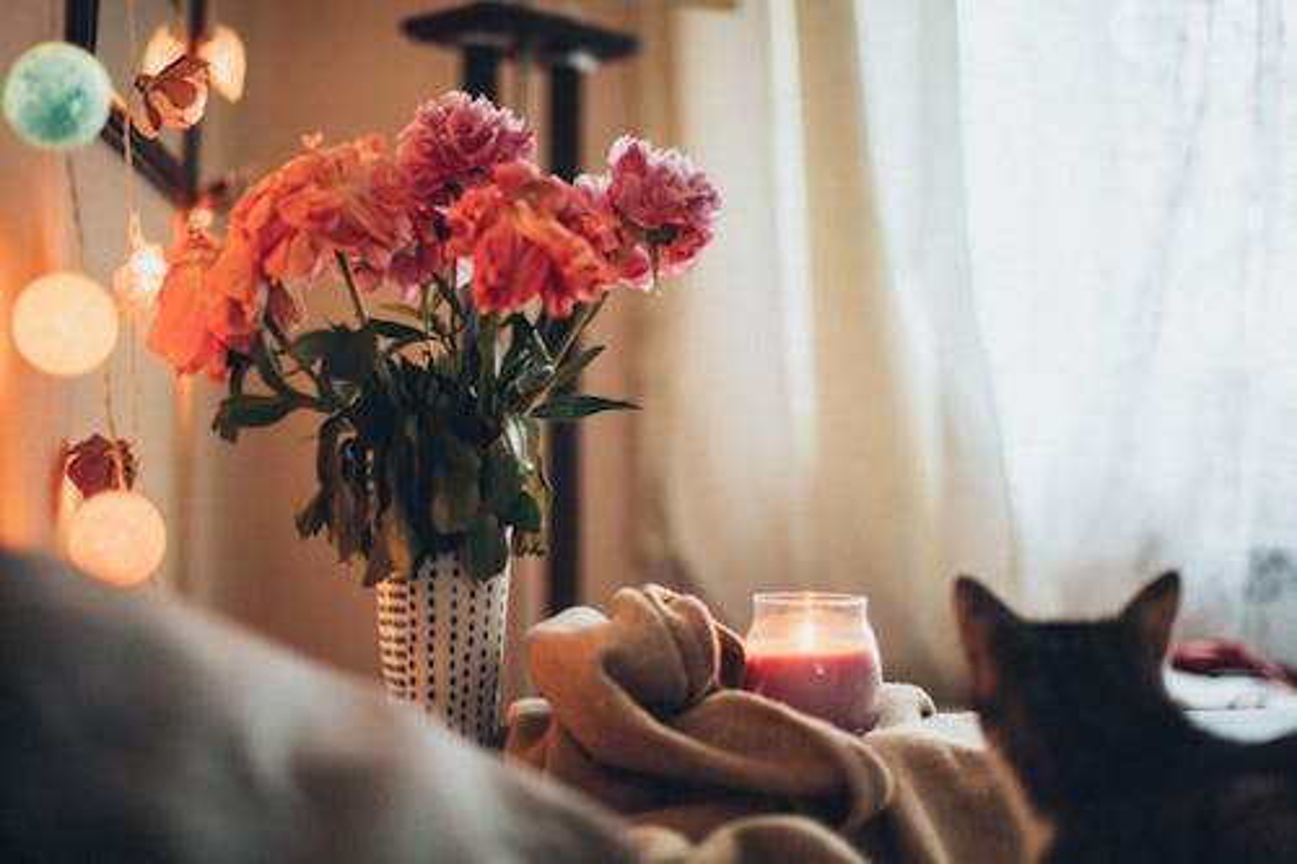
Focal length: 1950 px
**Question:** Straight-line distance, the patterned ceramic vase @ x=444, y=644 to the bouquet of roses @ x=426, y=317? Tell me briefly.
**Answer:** My estimate is 24 centimeters.

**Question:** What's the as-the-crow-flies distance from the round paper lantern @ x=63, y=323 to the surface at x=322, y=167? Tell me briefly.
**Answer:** Close to 22 centimeters.

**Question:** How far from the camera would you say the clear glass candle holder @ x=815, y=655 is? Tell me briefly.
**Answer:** Approximately 135 centimeters.

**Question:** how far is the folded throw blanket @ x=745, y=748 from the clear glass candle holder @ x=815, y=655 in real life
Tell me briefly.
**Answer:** Around 16 centimeters, point to point.

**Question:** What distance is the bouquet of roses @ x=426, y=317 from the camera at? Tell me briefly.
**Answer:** I'd estimate 144 centimeters.

